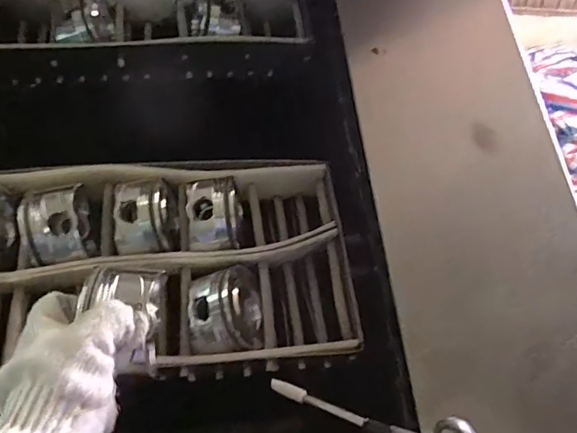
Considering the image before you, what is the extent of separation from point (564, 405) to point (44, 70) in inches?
27.43

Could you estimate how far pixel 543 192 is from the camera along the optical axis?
1.530 feet

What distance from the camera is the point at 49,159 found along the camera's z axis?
0.670 m

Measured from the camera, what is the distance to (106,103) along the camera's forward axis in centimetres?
65.7

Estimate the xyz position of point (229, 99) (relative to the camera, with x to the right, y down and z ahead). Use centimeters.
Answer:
(-8.4, -16.6, 66.9)

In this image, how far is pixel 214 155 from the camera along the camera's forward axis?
0.699 metres

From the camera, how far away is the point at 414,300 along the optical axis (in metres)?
0.551

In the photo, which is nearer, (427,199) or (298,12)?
(427,199)

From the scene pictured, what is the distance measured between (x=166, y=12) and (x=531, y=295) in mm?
615

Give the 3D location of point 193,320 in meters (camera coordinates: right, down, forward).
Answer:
(-0.092, 0.099, 0.453)

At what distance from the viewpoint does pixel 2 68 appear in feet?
1.953

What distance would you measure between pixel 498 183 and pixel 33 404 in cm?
43.9

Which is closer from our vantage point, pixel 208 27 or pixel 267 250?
pixel 267 250

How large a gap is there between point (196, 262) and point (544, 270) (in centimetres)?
34.0

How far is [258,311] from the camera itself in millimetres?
482

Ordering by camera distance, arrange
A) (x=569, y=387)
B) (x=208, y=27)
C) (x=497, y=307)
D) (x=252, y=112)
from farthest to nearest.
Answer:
1. (x=252, y=112)
2. (x=208, y=27)
3. (x=497, y=307)
4. (x=569, y=387)

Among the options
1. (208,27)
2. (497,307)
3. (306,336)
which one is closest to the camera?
(497,307)

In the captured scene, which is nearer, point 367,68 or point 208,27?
point 367,68

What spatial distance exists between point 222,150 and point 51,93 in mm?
238

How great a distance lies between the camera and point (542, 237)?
453 millimetres

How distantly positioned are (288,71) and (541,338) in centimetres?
44.7

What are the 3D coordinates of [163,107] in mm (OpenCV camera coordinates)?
(-178, -155, 671)

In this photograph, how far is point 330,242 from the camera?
0.521 m
